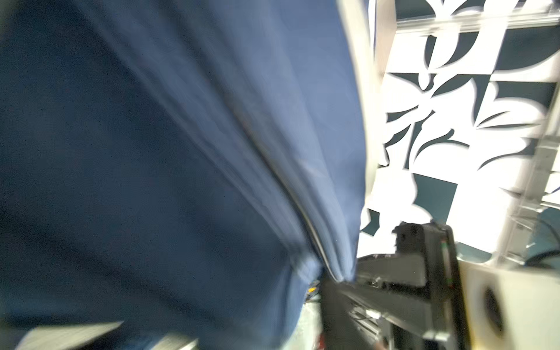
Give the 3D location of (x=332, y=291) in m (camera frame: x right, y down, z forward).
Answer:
(0.017, 0.043, 0.074)

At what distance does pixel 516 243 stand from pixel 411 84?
542mm

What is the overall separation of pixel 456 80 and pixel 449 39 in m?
0.137

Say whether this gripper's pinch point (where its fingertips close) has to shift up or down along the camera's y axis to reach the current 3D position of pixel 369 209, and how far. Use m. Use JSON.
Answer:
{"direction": "down", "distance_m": 0.101}

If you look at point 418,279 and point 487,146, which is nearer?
point 418,279

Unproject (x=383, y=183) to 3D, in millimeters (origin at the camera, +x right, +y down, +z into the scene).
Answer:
(371, 55, 747)

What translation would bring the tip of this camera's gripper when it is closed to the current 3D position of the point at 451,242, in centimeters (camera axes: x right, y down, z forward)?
(12.8, 0.3, 5.6)

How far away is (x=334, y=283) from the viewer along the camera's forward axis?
0.077 m

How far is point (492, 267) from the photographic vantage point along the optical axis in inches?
3.65

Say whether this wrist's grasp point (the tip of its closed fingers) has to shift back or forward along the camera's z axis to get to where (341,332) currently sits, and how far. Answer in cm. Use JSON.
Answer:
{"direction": "back", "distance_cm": 3.6}

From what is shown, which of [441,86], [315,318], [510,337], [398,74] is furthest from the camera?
[398,74]

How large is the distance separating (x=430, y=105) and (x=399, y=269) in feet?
2.393

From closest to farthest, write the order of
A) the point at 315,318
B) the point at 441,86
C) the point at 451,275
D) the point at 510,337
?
the point at 510,337, the point at 451,275, the point at 315,318, the point at 441,86

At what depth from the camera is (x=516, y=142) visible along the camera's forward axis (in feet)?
1.852

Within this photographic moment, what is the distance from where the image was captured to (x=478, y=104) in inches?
24.14

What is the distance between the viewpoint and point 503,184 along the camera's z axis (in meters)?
0.575

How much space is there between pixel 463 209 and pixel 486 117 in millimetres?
275

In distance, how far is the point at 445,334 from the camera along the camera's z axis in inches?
5.05

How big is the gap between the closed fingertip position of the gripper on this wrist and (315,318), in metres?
0.383

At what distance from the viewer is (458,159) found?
633mm

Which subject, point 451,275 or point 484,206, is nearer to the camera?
point 451,275

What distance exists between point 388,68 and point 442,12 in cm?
20.1

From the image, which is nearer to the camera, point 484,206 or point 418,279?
point 418,279

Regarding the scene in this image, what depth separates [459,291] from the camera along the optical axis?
135mm

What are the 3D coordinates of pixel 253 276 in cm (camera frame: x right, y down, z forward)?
(-1.5, 4.6, 8.9)

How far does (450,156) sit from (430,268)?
26.64 inches

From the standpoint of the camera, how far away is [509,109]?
1.887ft
